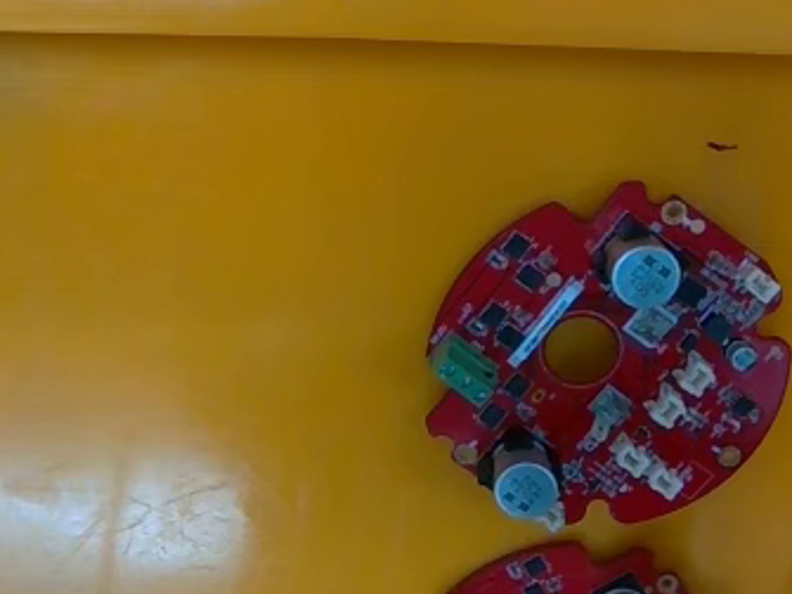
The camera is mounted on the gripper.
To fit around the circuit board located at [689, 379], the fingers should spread 3.5 inches.
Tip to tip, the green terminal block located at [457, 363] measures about 0.7 inches.
